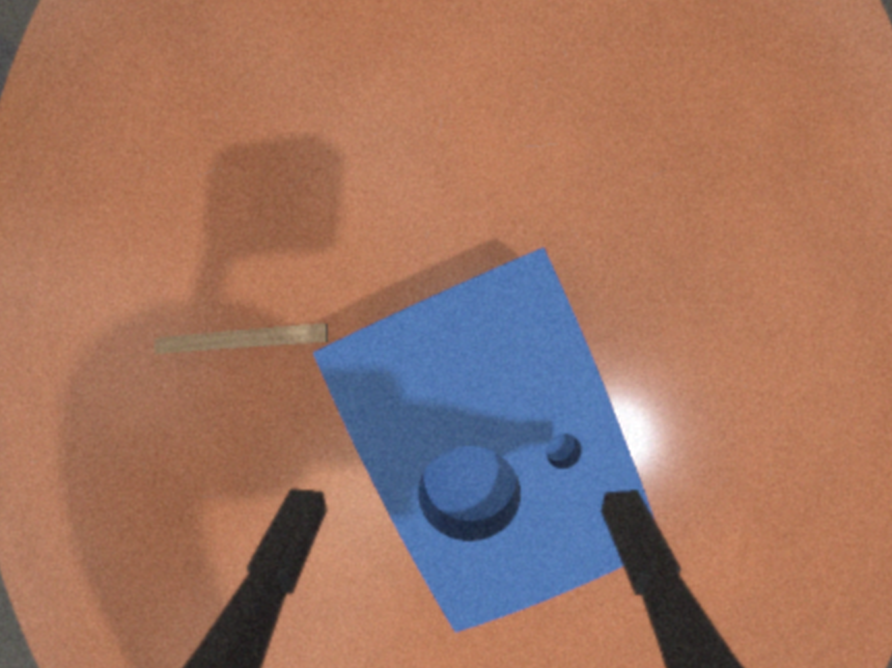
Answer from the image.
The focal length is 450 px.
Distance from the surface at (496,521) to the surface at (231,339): 14.5 cm
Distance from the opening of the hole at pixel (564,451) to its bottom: 1.2 cm
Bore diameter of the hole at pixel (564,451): 1.3 cm
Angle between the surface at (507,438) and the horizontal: 0 deg
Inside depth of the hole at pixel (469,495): 2.0 cm
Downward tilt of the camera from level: 86 deg
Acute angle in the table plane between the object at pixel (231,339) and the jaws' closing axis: 4 deg
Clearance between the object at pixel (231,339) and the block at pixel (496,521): 0.8 cm
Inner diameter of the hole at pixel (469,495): 3.7 cm
